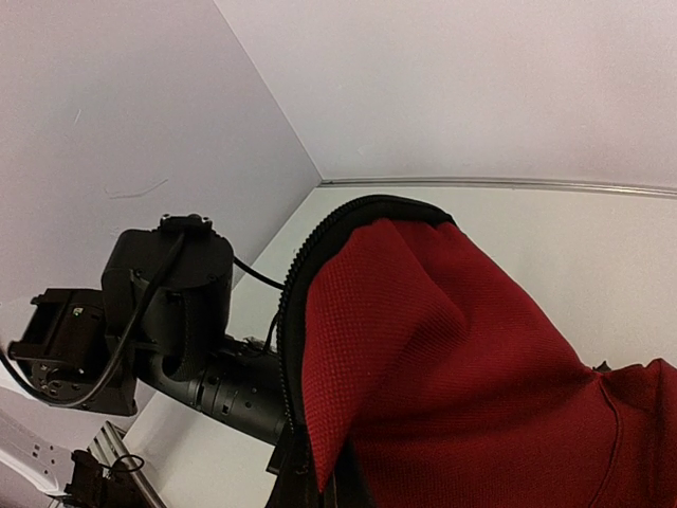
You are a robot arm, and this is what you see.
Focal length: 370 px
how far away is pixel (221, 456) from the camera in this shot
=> ~44.9 cm
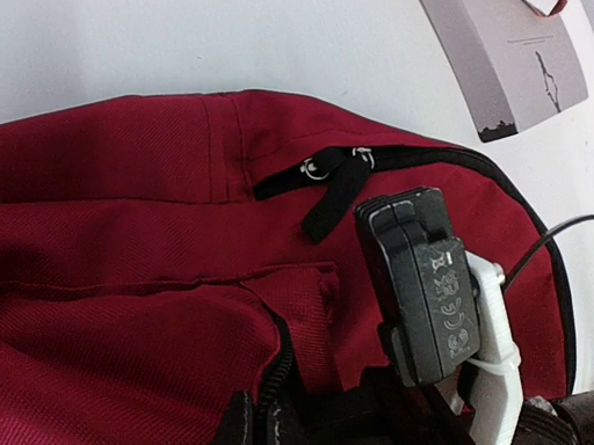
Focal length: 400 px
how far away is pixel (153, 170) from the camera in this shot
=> ~17.4 cm
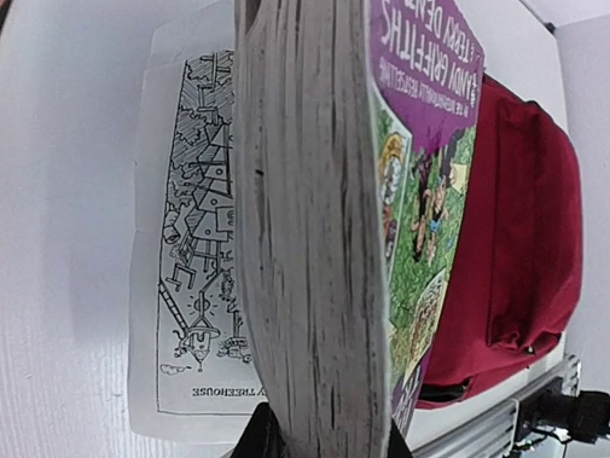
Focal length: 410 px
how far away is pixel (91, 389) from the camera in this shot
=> ~22.7 cm
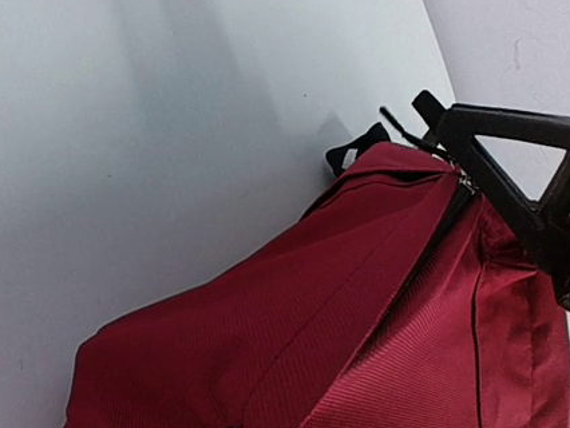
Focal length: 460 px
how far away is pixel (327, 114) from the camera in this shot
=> ~37.9 cm
